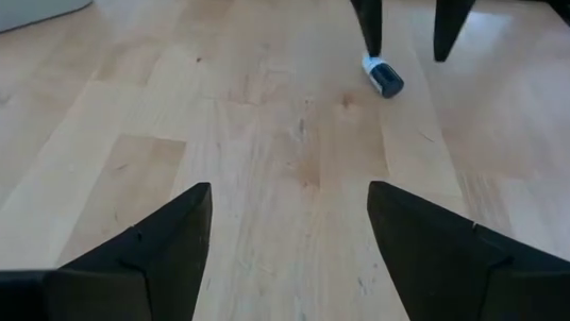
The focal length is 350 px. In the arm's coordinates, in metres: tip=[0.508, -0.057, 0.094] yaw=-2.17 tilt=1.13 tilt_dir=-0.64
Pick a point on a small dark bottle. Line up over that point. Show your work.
Small dark bottle: pixel (387, 82)
Spot straight below the gripper: (262, 298)
Error right in the image ≈ 0.098 m
Error up in the image ≈ 0.159 m
Image right, in the arm's axes = (cos(yaw), sin(yaw)) = (cos(-2.17), sin(-2.17)) = (-0.564, -0.826)
Image up, in the arm's axes = (-sin(yaw), cos(yaw)) = (0.826, -0.564)
Move = error right × image right + error up × image up = 0.098 × (-0.564, -0.826) + 0.159 × (0.826, -0.564) = (0.076, -0.171) m
Goal = tip + move = (0.508, -0.057) + (0.076, -0.171) = (0.584, -0.228) m
Distance to move = √(0.076² + (-0.171)²) = 0.187 m
Lined up to begin with (within 0.02 m)? 0.187 ≥ 0.02, so no
